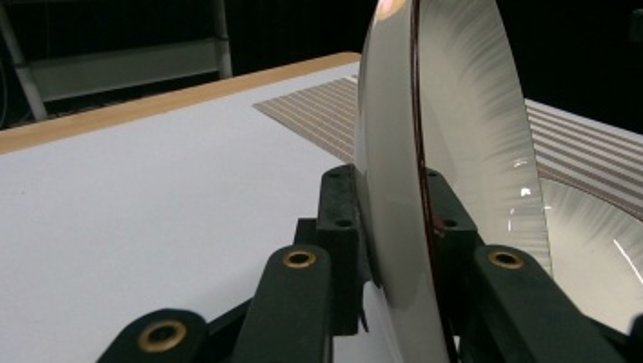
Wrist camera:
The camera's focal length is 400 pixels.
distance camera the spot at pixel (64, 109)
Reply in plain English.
Depth: 1.524 metres.

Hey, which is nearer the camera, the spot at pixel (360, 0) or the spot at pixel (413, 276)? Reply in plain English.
Going with the spot at pixel (413, 276).

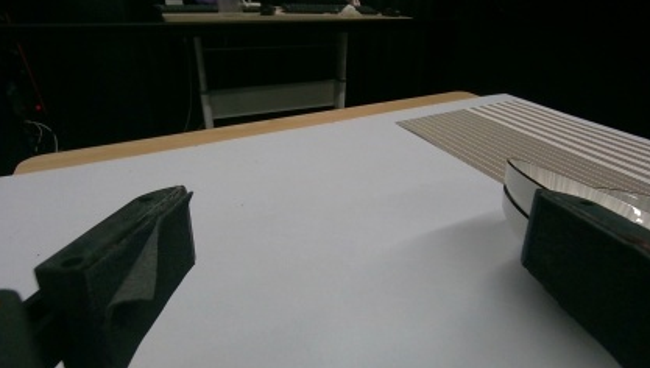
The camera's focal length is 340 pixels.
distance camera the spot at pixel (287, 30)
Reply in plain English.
Depth: 1.226 metres.

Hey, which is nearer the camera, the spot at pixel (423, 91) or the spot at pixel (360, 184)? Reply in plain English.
Going with the spot at pixel (360, 184).

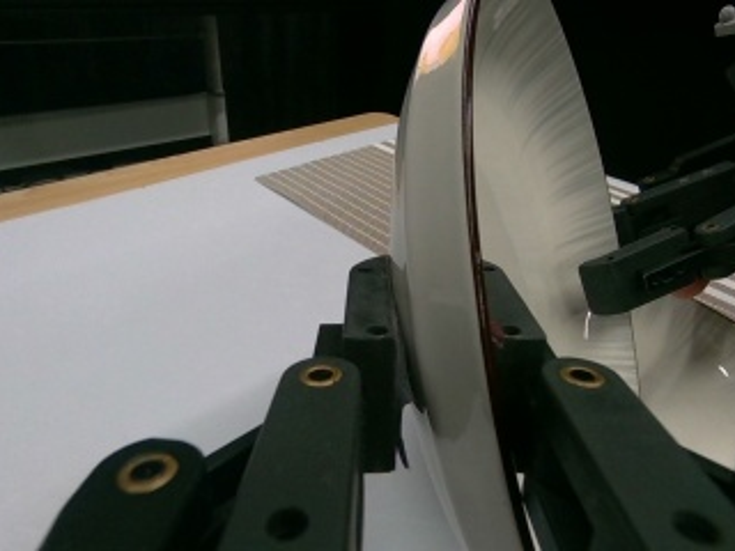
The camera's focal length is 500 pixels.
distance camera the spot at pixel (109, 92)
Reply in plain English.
Depth: 1.577 metres.

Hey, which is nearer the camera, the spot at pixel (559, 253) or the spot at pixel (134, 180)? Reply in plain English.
Going with the spot at pixel (559, 253).

